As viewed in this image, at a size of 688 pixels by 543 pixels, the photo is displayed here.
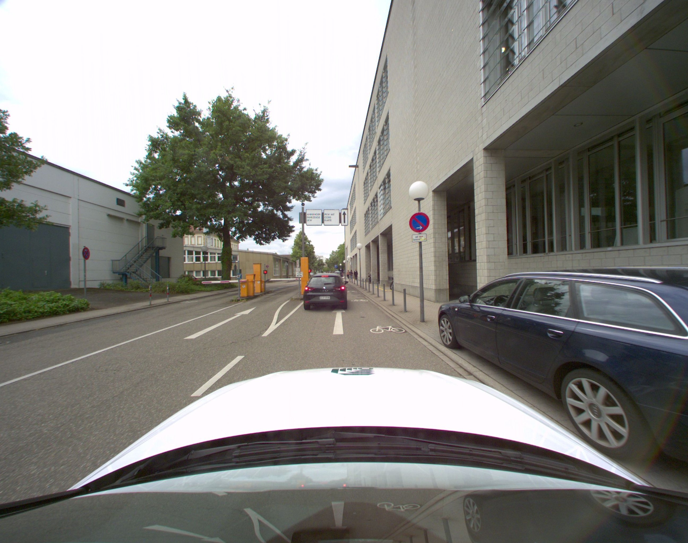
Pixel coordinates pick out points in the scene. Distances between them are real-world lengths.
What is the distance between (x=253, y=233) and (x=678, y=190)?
3172 centimetres

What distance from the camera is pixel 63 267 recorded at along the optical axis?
17246mm

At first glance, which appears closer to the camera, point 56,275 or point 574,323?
point 574,323

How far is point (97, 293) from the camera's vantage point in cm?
1563

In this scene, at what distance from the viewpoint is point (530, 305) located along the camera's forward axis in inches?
124

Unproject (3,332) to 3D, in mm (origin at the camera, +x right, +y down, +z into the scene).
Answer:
(-9745, 1735, 7254)

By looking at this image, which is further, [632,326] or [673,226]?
[673,226]

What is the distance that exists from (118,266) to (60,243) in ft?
15.4

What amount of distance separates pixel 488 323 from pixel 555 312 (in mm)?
861

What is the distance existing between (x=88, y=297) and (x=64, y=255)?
6.02 meters

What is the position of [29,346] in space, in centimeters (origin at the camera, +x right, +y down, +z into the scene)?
(-708, 169, 571)

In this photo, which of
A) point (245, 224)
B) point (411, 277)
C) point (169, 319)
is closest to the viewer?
point (169, 319)

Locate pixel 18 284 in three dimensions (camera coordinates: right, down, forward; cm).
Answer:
(-1890, 80, 1474)

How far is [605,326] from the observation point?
2085 millimetres

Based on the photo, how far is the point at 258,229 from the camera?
30225 millimetres

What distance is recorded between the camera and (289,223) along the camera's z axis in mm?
27620

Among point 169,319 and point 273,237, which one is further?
point 273,237

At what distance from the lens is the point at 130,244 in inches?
900

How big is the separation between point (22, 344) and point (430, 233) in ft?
42.3

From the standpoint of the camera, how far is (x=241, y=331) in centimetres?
664

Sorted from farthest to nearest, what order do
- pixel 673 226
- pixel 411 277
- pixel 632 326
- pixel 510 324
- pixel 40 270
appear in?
1. pixel 40 270
2. pixel 411 277
3. pixel 673 226
4. pixel 510 324
5. pixel 632 326

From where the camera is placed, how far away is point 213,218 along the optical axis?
21480 millimetres

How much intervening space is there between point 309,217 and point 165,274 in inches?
808
